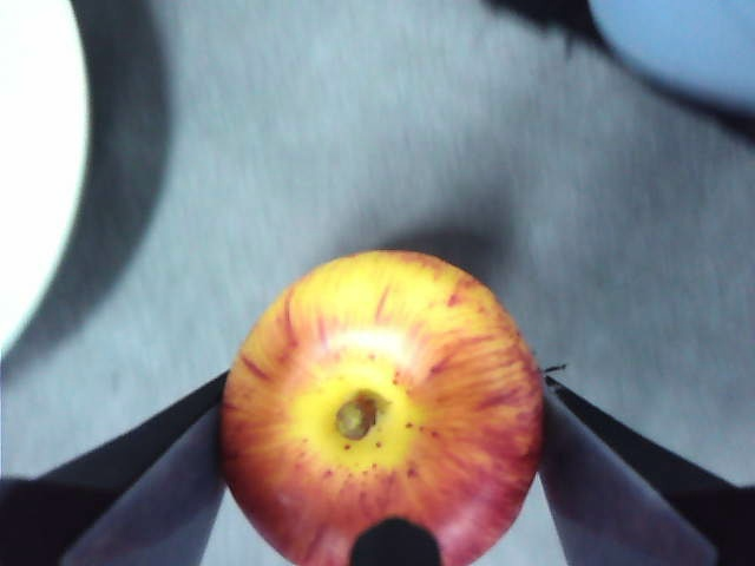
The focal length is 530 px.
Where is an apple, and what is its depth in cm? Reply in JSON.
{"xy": [383, 392], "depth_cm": 9.5}
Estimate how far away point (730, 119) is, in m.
0.160
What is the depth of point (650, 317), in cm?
16.1
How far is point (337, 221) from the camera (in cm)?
16.2
